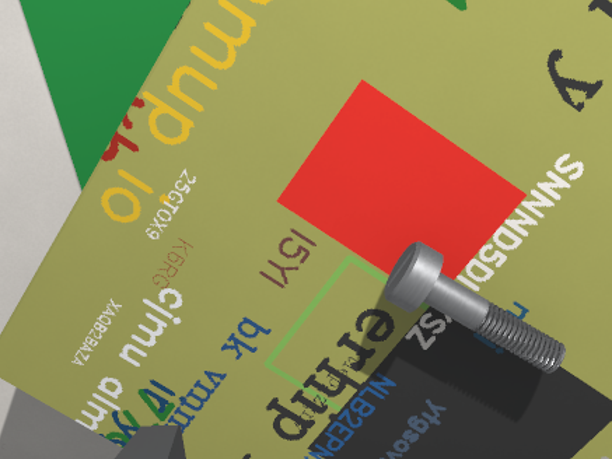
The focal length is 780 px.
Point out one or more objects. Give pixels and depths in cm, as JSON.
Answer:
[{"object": "box", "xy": [472, 150], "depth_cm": 16.8}, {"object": "bolt", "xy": [467, 307], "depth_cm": 17.2}]

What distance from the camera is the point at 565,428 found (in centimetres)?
19.4

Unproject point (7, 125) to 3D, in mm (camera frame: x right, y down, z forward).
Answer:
(-84, -29, 226)

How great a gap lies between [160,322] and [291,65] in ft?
0.245

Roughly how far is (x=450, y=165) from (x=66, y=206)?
0.120m

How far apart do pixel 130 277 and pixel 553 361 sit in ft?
0.338

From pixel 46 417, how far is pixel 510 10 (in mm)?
202

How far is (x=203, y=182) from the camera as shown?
181 mm

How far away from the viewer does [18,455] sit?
27.7 cm

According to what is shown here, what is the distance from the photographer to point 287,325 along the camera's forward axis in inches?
7.62

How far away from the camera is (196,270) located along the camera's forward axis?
19.1 cm

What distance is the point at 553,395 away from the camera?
0.626 feet

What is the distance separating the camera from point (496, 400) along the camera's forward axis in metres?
0.194

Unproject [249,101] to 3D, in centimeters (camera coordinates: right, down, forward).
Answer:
(-1.2, -2.8, 17.1)

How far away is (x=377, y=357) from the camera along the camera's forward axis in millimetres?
194
